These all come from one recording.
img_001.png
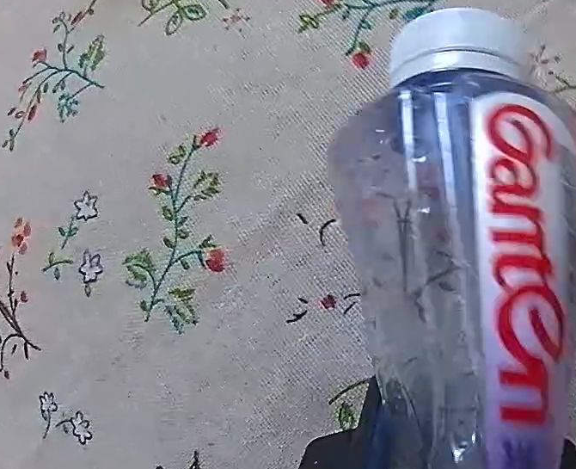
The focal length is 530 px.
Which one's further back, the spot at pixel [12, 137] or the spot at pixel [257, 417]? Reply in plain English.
I'd go with the spot at pixel [12, 137].
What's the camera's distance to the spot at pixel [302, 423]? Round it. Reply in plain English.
Maybe 5 in.
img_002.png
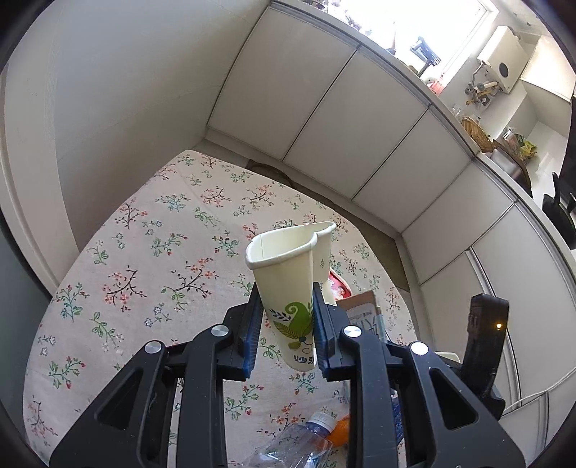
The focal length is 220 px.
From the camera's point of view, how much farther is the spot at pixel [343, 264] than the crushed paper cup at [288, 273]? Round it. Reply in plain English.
That's about 13 in.
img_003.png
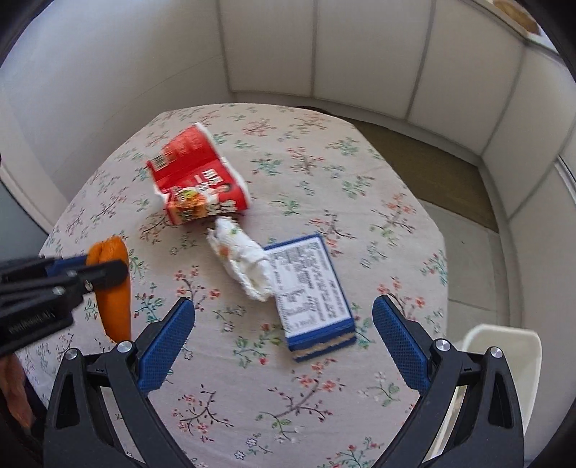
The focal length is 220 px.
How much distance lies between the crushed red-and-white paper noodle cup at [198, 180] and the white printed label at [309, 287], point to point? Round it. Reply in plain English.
approx 7 in
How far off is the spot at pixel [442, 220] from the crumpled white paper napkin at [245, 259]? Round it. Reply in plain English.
I get 26 in.
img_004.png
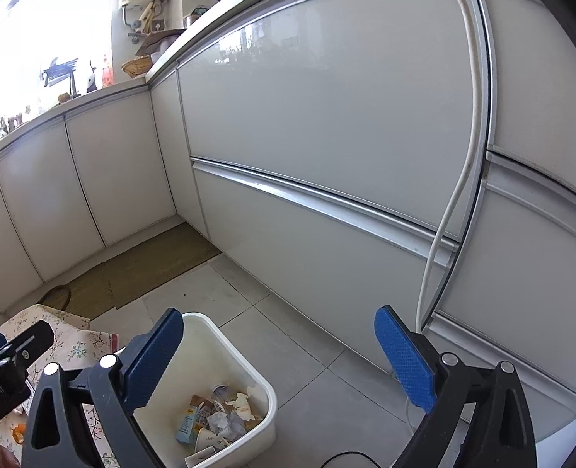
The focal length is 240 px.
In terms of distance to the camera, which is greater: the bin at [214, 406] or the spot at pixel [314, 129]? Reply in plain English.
It's the bin at [214, 406].
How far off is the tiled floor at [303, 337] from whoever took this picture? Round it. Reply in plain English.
Roughly 23 in.
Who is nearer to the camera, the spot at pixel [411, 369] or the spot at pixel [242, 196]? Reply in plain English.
the spot at pixel [411, 369]
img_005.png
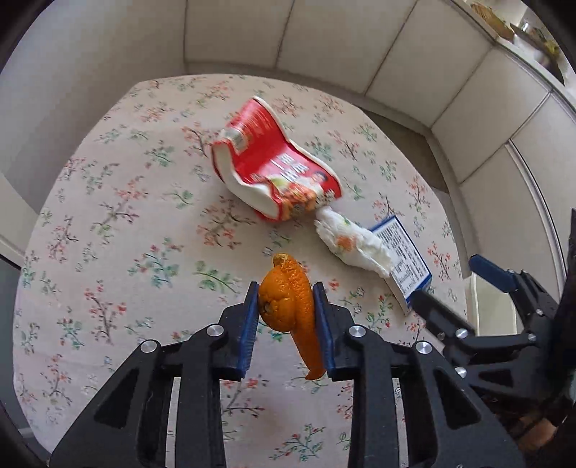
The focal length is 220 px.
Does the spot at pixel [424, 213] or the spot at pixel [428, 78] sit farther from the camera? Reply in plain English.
That's the spot at pixel [428, 78].
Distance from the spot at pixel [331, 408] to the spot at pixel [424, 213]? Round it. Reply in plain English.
Around 11 in, point to point.
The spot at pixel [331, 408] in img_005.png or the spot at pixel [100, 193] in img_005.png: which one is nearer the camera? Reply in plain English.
The closer one is the spot at pixel [331, 408] in img_005.png.
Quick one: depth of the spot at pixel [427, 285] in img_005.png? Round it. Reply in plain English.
Approximately 9 in.
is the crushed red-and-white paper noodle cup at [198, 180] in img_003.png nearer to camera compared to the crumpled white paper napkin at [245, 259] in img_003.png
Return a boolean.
false
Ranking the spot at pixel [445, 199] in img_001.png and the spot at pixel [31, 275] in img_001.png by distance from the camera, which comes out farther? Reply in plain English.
It's the spot at pixel [31, 275] in img_001.png.
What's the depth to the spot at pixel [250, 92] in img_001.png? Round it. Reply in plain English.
It's 6 in away.
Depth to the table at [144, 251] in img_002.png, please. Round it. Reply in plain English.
The table at [144, 251] in img_002.png sits about 9 in away.
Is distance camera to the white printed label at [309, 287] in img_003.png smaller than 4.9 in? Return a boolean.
false
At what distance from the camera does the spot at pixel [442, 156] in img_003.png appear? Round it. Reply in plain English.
29 in from the camera.
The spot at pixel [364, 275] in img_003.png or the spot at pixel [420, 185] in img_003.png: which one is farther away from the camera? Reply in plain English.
I think the spot at pixel [420, 185] in img_003.png.
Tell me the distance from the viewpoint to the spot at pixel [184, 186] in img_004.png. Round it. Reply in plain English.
It's 33 in away.
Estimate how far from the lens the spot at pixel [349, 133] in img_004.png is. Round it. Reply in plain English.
Roughly 11 in from the viewpoint.
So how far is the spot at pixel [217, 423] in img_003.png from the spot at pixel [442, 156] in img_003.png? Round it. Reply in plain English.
About 43 in apart.
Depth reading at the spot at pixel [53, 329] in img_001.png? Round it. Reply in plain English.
It's about 6 in away.
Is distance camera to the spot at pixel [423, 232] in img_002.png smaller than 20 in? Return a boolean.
false
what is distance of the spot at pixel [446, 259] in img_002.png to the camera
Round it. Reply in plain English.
I'd say 33 in.
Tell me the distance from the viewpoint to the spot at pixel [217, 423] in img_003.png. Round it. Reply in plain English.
Approximately 5 in.
